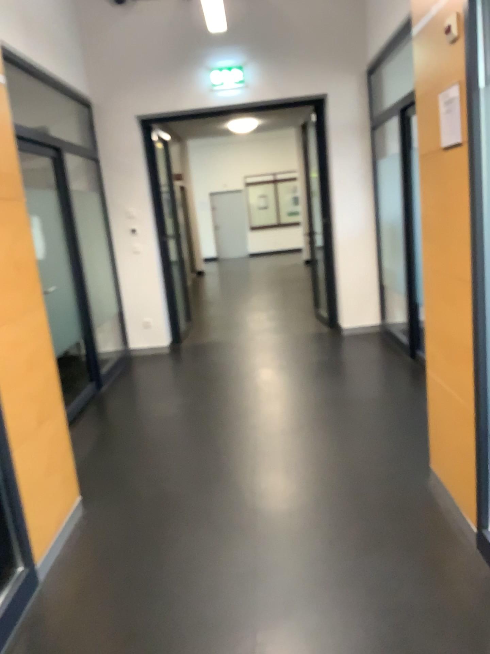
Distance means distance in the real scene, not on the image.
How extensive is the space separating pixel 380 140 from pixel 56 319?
3218mm

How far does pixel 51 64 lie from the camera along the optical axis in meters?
4.35

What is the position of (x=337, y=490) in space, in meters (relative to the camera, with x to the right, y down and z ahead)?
(0.46, 0.83, 2.77)

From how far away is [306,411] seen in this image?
12.6 ft

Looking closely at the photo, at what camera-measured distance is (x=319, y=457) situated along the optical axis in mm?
3146

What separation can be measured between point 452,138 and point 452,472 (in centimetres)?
139

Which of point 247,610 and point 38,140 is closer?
point 247,610

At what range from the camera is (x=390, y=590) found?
2039mm

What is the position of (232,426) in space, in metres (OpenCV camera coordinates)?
(-0.09, 0.69, 3.73)

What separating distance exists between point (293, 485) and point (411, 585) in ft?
2.95

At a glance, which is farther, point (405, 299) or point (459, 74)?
point (405, 299)

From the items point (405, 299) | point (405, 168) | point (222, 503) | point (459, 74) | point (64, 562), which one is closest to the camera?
point (459, 74)

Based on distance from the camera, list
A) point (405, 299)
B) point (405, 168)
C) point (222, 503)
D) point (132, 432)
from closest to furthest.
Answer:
point (222, 503) < point (132, 432) < point (405, 168) < point (405, 299)

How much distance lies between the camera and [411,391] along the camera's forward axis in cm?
400

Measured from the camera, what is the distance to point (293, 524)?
2.52m

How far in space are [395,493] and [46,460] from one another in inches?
65.2

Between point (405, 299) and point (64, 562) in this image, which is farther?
point (405, 299)

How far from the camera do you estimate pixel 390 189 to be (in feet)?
15.4

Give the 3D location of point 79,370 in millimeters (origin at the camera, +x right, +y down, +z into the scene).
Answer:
(-1460, 396, 4832)

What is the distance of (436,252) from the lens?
2311 millimetres

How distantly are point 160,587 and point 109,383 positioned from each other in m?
2.90

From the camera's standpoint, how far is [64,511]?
263cm

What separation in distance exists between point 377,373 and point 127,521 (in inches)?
97.2
